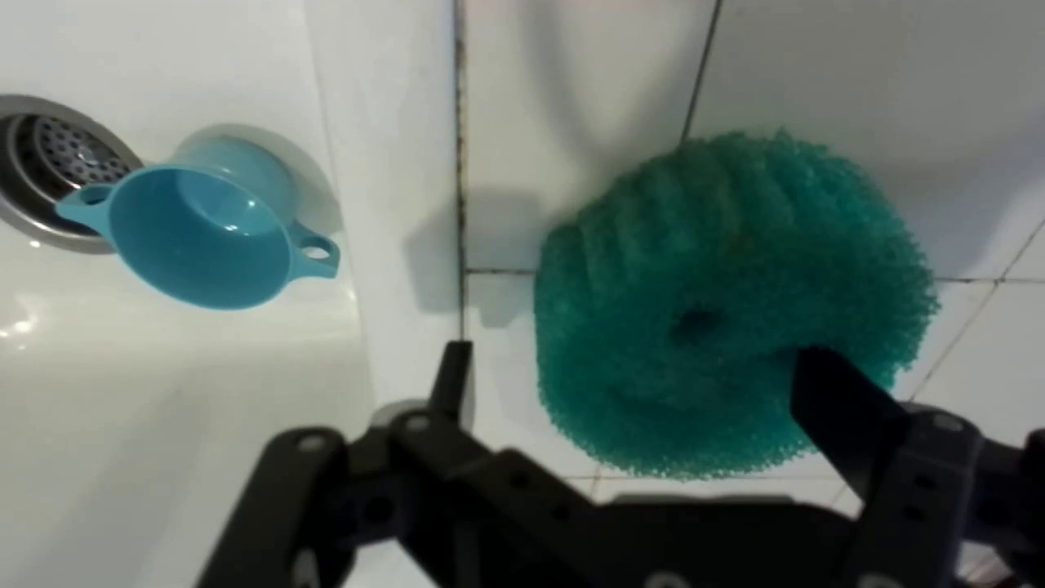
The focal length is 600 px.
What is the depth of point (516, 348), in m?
0.20
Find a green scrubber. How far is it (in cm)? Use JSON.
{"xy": [734, 277], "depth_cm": 12.6}
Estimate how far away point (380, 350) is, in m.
0.20
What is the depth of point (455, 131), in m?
0.15
